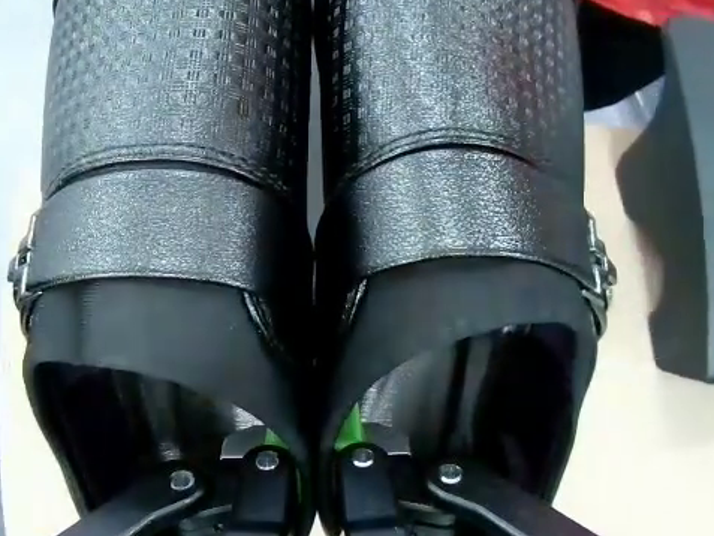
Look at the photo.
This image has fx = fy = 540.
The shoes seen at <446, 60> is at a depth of 11.1 cm.
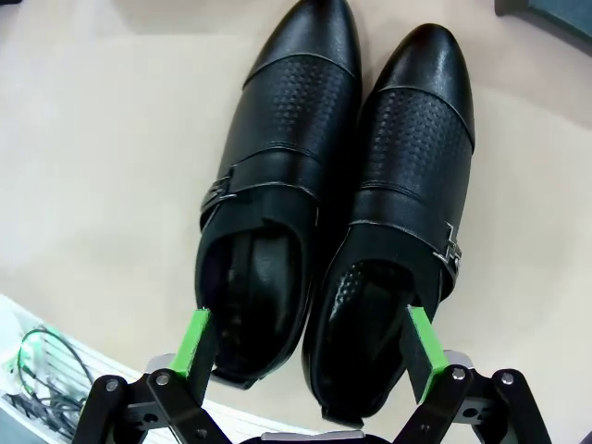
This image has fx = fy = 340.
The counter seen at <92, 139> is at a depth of 27.3 cm.
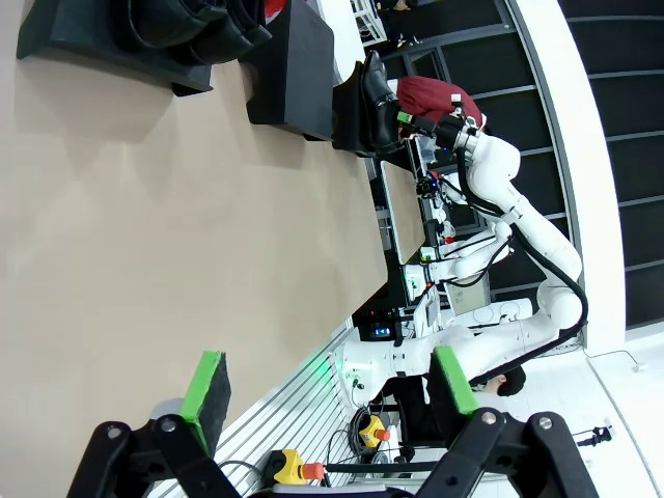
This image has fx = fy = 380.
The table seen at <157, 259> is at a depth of 36.2 cm.
